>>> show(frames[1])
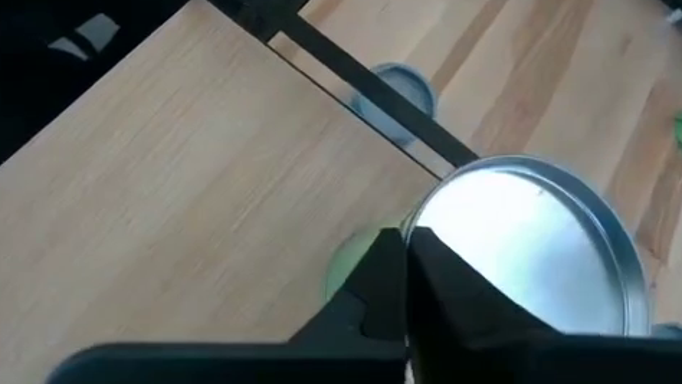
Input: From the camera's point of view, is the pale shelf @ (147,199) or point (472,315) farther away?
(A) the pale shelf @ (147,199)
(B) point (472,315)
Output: (A)
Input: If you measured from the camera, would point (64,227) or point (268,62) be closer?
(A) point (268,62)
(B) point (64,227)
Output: (B)
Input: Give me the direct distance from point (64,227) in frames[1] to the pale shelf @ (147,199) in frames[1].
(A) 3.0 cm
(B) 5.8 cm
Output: (A)
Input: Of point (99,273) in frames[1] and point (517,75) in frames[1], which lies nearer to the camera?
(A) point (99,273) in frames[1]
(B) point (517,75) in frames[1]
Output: (A)
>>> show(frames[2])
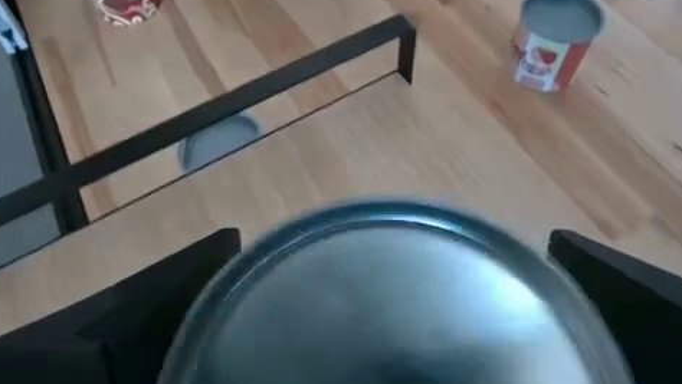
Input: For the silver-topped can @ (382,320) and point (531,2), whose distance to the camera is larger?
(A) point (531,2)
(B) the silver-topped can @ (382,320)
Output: (A)
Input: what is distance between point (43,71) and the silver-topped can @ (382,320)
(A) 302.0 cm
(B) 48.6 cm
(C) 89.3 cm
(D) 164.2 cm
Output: (B)
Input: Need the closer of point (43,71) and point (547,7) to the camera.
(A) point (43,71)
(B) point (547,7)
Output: (B)
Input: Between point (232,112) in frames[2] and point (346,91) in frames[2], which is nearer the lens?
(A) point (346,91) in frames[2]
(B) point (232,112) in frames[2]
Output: (B)
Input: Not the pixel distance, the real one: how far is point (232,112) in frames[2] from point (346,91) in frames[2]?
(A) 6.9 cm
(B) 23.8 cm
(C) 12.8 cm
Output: (B)
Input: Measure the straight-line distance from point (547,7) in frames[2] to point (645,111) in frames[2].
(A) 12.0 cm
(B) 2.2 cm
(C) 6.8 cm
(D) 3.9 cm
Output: (A)
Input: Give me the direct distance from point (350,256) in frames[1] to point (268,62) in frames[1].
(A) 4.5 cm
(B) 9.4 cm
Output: (B)
